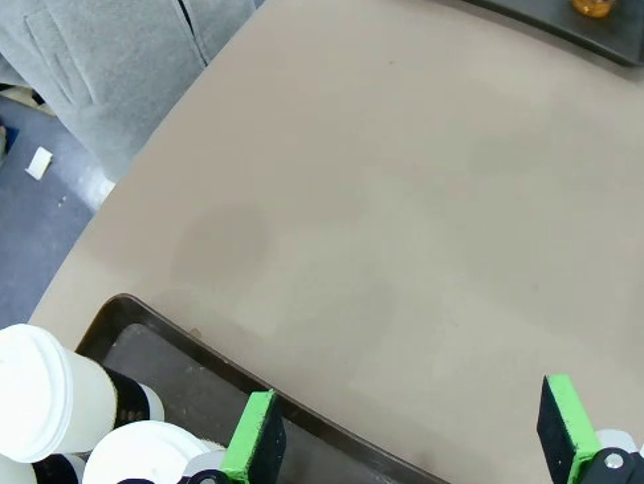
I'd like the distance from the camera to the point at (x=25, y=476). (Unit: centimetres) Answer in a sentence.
The distance between the camera and the point at (x=25, y=476) comes out to 28.0 cm.
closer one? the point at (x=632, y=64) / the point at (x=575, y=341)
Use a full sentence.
Measured from the camera, the closer of the point at (x=632, y=64) and the point at (x=575, y=341) is the point at (x=575, y=341).
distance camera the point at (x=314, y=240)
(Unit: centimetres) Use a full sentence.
By my estimate, the point at (x=314, y=240) is 44.3 cm from the camera.
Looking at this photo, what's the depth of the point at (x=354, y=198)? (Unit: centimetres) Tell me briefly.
The depth of the point at (x=354, y=198) is 45.2 cm.
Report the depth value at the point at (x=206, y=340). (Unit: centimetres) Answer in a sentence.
The distance between the camera and the point at (x=206, y=340) comes out to 42.4 cm.
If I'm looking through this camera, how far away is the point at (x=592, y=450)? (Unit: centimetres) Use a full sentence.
The camera is separated from the point at (x=592, y=450) by 8.9 cm.
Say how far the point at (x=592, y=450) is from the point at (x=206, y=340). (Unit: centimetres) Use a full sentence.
As the crow flies, the point at (x=592, y=450) to the point at (x=206, y=340) is 37.6 cm.
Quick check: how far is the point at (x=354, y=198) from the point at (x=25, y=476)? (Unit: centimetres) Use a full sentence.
The actual distance between the point at (x=354, y=198) and the point at (x=25, y=476) is close to 37.4 cm.
